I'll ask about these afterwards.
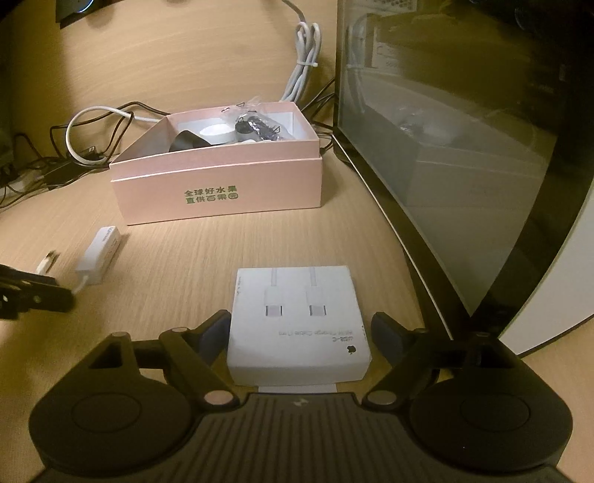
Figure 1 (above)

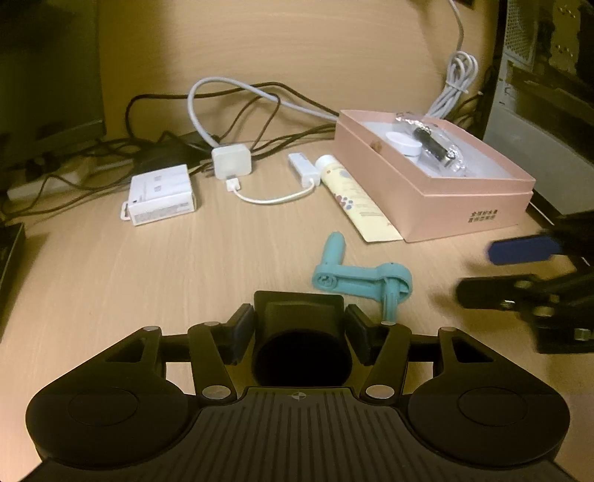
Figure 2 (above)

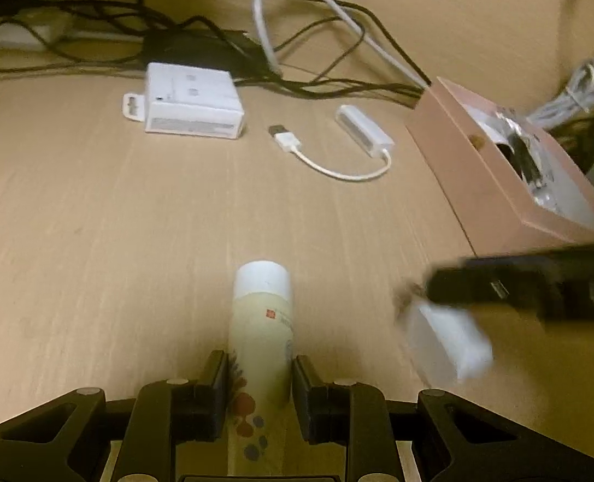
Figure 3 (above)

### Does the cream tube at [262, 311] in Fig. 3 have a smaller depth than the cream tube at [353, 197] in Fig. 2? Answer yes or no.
yes

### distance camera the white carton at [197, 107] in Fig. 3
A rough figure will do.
26cm

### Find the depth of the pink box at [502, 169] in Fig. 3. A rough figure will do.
28cm

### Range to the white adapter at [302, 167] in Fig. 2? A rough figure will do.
31cm

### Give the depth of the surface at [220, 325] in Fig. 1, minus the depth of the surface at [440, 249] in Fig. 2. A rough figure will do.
-12cm

